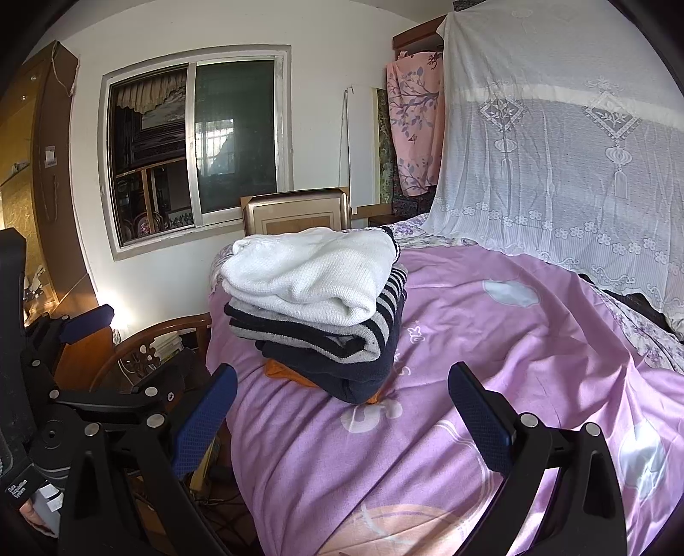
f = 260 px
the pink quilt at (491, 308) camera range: 19.3 inches.
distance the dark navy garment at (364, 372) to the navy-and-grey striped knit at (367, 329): 2.1 inches.
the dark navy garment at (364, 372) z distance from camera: 10.6 inches.
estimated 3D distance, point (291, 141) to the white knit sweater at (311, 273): 55.9 inches.
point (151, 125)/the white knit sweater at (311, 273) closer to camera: The white knit sweater at (311, 273).
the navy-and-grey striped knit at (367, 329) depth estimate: 9.7 inches.
